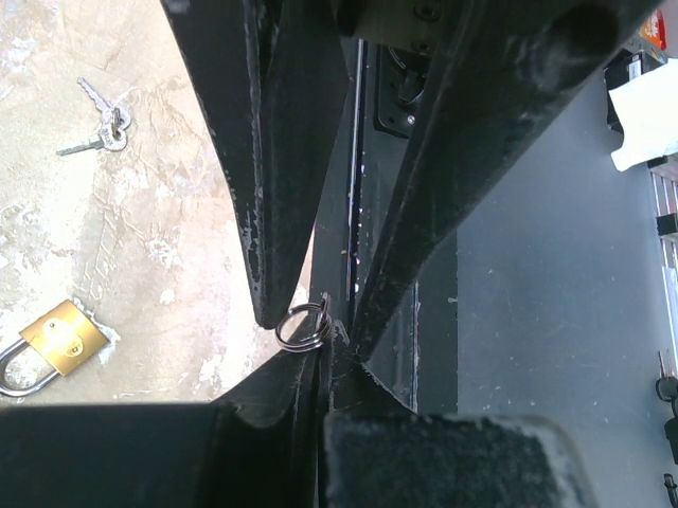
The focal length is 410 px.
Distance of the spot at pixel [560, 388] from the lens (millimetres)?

449 millimetres

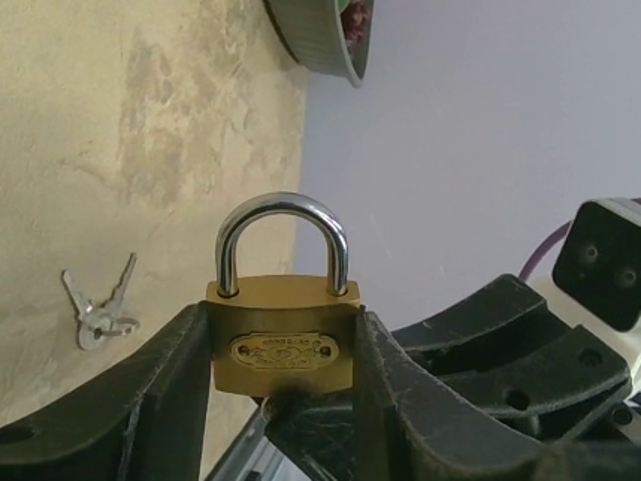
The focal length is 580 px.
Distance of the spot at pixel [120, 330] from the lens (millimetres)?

282 millimetres

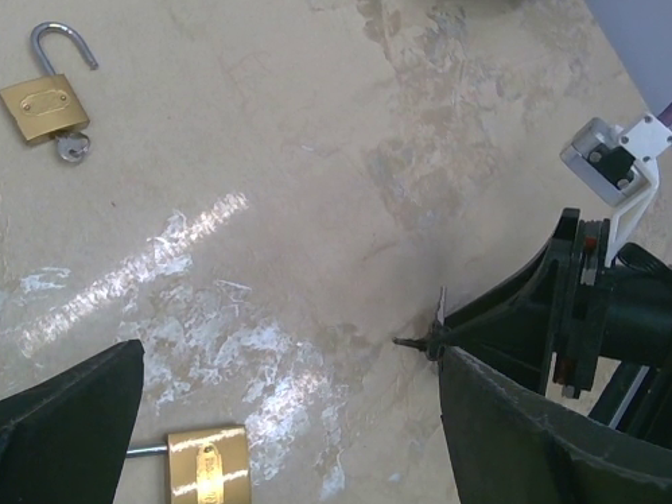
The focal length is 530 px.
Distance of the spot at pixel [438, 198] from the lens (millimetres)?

429 millimetres

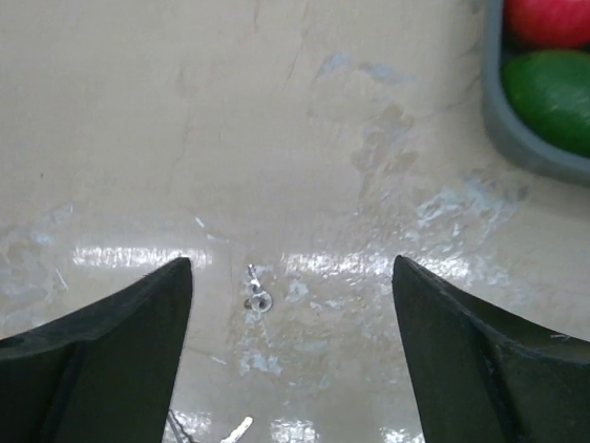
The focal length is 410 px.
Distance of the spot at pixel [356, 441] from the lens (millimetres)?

269 millimetres

